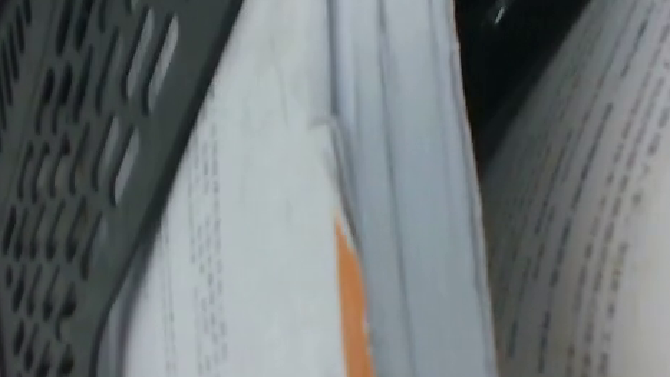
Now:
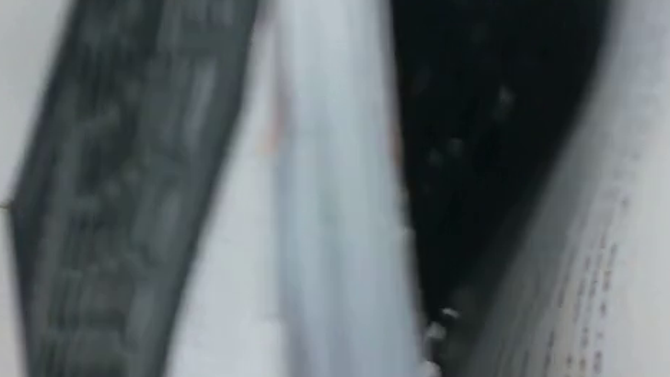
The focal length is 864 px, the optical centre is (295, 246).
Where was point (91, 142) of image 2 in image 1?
out of view
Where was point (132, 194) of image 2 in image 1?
[124, 41]
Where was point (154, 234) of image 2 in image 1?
[150, 81]
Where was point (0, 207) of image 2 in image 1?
out of view
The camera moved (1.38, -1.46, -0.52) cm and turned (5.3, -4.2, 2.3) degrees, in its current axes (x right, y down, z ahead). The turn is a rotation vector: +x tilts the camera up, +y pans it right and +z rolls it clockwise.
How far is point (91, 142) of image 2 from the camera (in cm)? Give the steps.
Same point in image 1: out of view, so can't triangulate
Depth ≈ 24.9 cm
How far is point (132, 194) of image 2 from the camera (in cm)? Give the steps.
Same point in image 1: (124, 41)
Lens distortion: small
Without the rotation = (124, 41) rotated by (-5.3, 4.2, -2.3) degrees = (185, 131)
Parallax in y = 131 - 194 = -63 px
Pixels from centre = 131 - 246 = -115 px
Depth = (focal length * move down - pixels from centre * move ahead) / parallax = (864 * (-1.46) - (-115) * (-0.52)) / (-63) = (-1261.44 - 59.8) / (-63) = -1321.24 / (-63) = 21.0 cm
